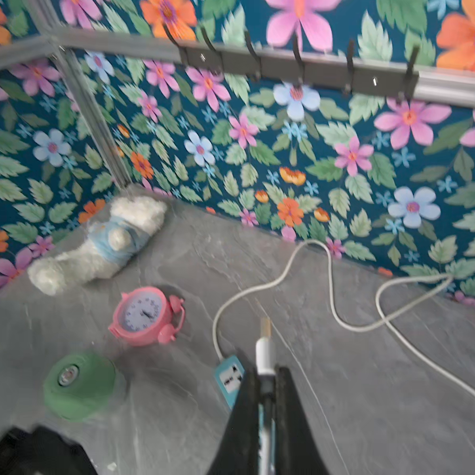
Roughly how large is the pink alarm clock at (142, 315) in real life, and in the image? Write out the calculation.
Actual size ≈ 13.6 cm
Endpoints: (118, 305), (178, 330)
Size in the image = √((178 − 118)² + (330 − 305)²) = 65 px
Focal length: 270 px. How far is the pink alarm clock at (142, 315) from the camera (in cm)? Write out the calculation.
Distance = focal length × actual size ÷ size in the image = 270 × 13.6 ÷ 65 = 56.5 cm
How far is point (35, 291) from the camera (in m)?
0.645
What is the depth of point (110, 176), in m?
0.873
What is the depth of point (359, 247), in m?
0.607
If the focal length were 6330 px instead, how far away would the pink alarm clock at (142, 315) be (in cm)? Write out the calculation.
Distance = focal length × actual size ÷ size in the image = 6330 × 13.6 ÷ 65 = 1324.4 cm
